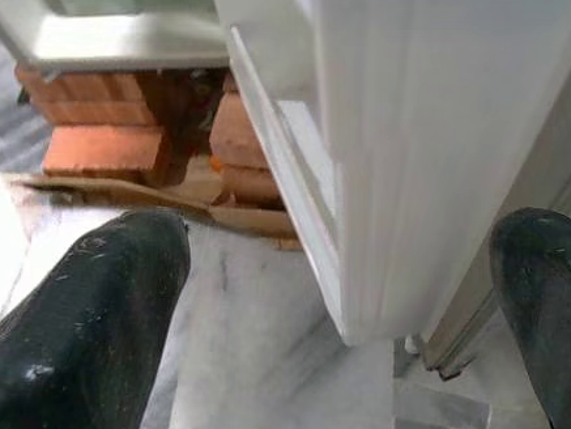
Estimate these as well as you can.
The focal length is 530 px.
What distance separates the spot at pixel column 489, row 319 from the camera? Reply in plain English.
In camera coordinates, the spot at pixel column 489, row 319 has a depth of 0.400 m.
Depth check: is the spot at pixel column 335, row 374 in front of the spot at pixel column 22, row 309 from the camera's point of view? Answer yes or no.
No.
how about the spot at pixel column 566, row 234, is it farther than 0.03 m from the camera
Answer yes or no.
Yes.
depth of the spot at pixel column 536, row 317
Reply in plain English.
Measured from the camera, the spot at pixel column 536, row 317 is 0.085 m away.
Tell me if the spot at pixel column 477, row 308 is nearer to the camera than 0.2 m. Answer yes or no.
No.
